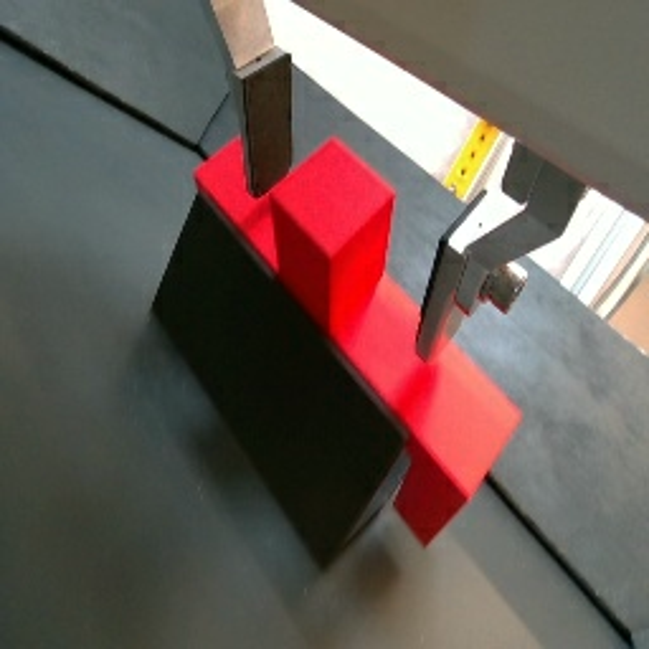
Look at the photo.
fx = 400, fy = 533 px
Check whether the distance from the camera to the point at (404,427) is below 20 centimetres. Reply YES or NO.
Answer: YES
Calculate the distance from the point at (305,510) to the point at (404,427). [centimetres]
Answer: I'd say 4.4 centimetres.
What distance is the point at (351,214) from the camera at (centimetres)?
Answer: That's 12.7 centimetres.
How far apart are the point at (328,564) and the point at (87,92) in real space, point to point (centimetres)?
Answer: Approximately 40.2 centimetres.
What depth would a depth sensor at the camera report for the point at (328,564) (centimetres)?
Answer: The point at (328,564) sits about 14.2 centimetres away.
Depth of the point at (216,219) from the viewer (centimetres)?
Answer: 17.0 centimetres or so.
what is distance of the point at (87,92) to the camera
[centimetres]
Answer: Maybe 37.9 centimetres.
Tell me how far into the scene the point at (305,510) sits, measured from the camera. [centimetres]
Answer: That's 14.5 centimetres.
